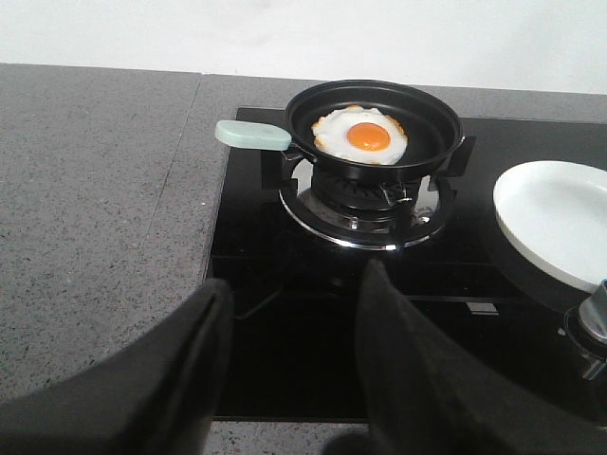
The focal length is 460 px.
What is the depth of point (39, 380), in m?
0.318
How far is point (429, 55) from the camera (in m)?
0.677
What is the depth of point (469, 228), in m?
0.455
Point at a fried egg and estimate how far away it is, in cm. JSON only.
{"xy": [355, 133], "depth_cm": 43.4}
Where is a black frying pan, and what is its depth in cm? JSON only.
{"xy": [431, 123], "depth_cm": 46.2}
